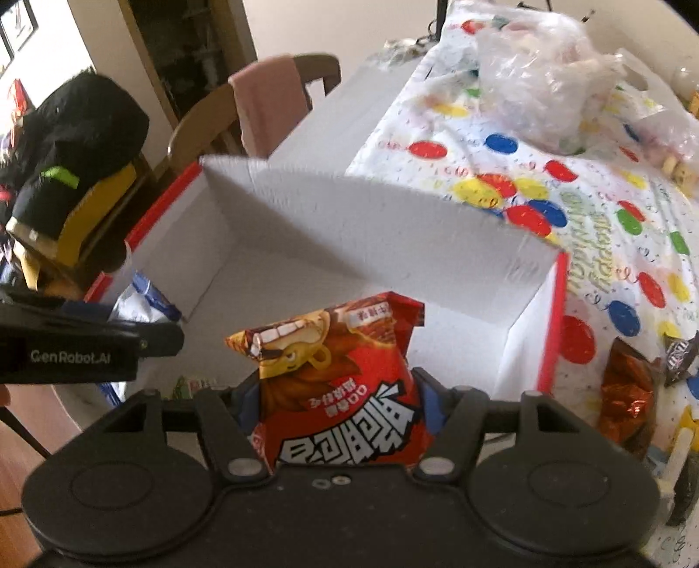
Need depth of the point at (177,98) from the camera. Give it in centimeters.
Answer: Maybe 229.6 cm.
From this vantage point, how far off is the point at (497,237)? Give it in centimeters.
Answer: I'd say 17.6 cm.
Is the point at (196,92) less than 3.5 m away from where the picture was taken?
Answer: Yes.
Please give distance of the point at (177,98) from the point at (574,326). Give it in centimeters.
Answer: About 325.1 cm.
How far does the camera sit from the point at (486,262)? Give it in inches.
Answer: Approximately 7.8 in.
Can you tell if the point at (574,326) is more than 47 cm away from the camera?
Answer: No.
